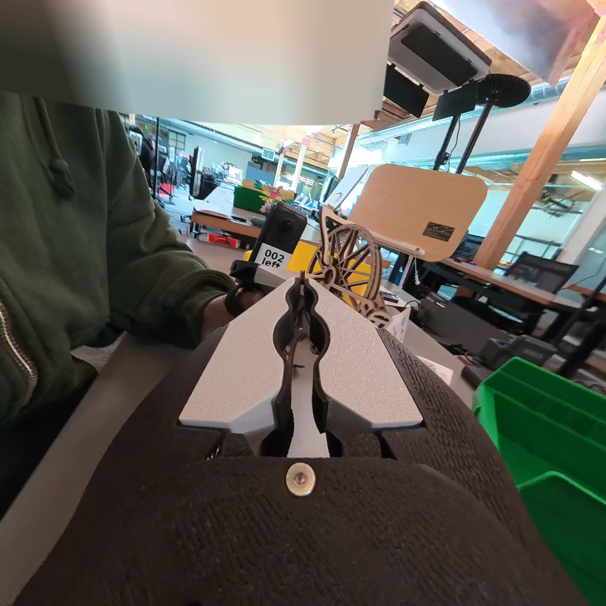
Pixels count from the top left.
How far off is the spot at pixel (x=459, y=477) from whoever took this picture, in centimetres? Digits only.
5
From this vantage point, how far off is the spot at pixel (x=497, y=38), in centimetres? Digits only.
203
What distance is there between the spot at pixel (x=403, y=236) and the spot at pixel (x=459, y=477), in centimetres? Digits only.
76
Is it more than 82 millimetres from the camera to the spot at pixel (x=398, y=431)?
nope
